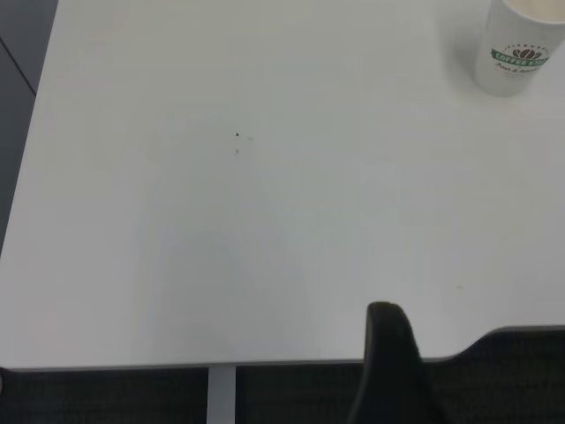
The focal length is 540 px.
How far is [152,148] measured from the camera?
22.37 inches

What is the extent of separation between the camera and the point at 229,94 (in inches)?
23.60

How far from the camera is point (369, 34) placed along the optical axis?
0.64 m

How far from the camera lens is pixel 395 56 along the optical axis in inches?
24.41

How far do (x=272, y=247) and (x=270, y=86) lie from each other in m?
0.20

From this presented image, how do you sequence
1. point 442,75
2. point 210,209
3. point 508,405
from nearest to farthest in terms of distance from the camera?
point 210,209, point 442,75, point 508,405

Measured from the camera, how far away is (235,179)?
550 millimetres

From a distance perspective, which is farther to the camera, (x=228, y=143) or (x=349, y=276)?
(x=228, y=143)

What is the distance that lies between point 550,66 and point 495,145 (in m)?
0.13

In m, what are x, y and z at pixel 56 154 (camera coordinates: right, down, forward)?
(-0.241, -0.067, 0.566)

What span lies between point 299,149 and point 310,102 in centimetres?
6.2

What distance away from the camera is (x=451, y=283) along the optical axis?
49.8 cm

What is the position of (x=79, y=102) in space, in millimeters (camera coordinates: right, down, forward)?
(-228, -127, 596)

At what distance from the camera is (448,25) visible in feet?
2.10

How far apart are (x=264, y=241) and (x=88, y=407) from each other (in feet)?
3.19

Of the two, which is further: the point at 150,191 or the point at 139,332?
the point at 150,191

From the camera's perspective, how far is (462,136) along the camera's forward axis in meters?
0.57

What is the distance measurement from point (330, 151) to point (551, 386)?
1.03 meters

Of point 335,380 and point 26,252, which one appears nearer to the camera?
point 26,252

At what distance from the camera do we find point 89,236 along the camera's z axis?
52.4 centimetres

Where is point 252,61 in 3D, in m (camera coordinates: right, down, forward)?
(-0.041, -0.180, 0.620)

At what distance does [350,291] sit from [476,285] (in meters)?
0.11

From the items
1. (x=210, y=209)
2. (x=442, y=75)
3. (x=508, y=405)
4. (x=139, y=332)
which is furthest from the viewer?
(x=508, y=405)
